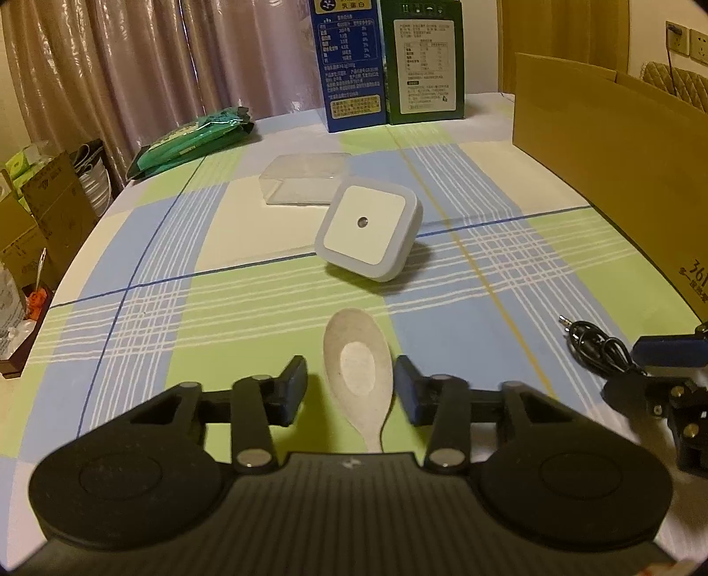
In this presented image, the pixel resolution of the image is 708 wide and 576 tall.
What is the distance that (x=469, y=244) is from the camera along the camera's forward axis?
0.240 m

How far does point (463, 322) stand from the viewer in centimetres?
18.8

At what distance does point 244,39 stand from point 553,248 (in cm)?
138.0

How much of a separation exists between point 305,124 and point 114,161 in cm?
120.3

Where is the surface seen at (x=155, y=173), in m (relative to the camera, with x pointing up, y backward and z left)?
(0.176, -0.438, 0.313)

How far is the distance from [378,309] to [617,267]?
199 mm

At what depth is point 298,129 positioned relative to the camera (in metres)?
0.485

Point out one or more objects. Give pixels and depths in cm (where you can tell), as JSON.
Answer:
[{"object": "checked tablecloth", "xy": [186, 354], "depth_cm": 19.2}, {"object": "pale spoon", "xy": [359, 377], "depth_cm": 15.5}, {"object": "clear plastic box", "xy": [305, 177]}, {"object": "white square night light", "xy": [367, 231], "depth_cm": 21.0}, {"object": "green packet", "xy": [190, 142], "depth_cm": 43.3}]

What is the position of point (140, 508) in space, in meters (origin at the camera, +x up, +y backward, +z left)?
(-0.039, -0.039, 0.037)

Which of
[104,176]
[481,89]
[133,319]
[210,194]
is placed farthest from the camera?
[104,176]

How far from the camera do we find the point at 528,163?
0.334 meters

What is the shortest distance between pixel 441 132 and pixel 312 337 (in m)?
0.363

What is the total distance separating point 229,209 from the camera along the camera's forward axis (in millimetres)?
321

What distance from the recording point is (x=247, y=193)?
34.2cm

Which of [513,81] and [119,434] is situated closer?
[119,434]

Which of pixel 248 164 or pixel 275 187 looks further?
pixel 248 164

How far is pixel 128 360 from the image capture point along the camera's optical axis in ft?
0.628

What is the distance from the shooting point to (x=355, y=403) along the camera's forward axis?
0.488 ft
